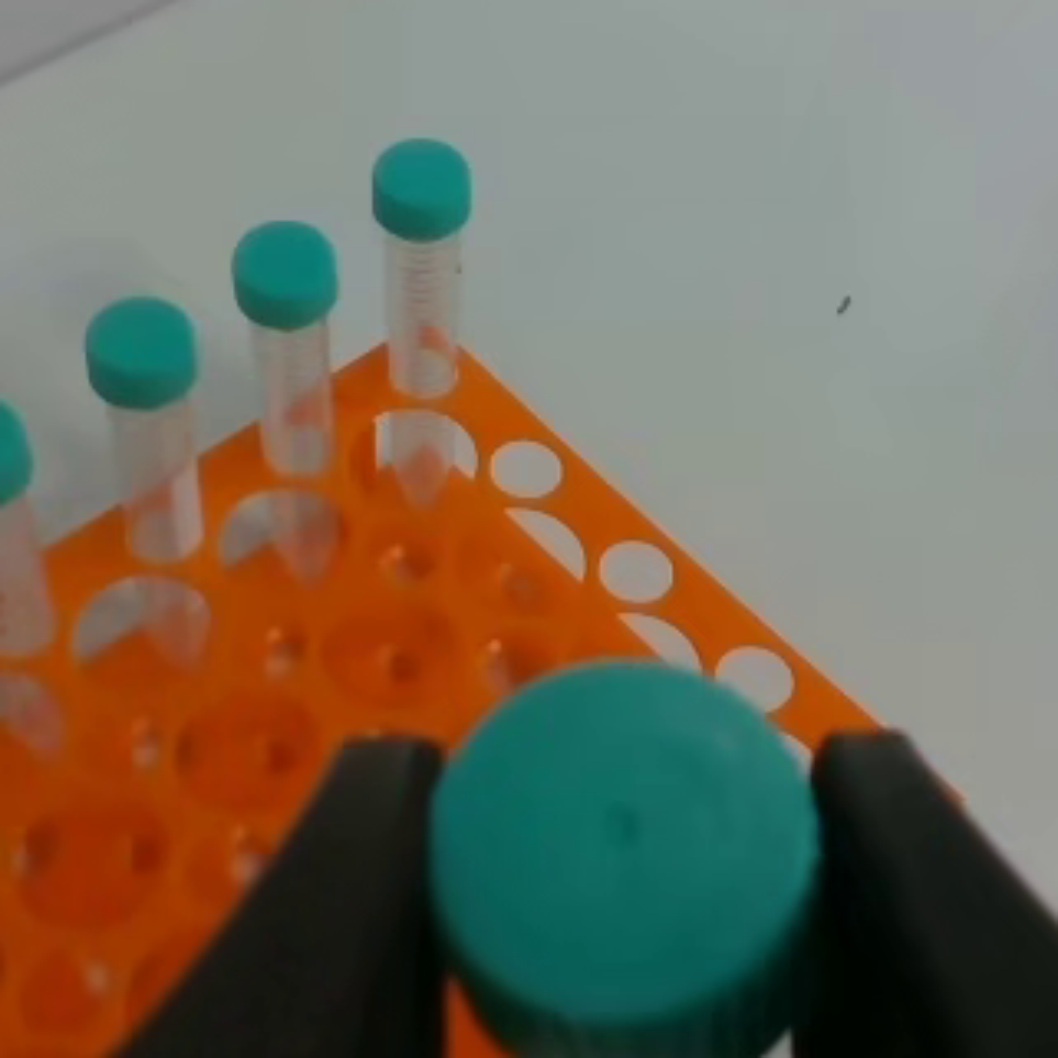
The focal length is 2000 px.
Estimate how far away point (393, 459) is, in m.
0.451
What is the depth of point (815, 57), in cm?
58.5
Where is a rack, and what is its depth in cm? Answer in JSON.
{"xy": [242, 756], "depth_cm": 40.0}
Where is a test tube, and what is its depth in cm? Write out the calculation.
Position in the image: (627, 878)
Opposite edges: (430, 883), (819, 883)
Size in pixels = 819 - 430 = 389 px
Real size ~ 1.9 cm
Distance = focal length * real size / size in pixels = 2000 * 1.9 / 389 = 9.8 cm
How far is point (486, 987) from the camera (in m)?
0.099
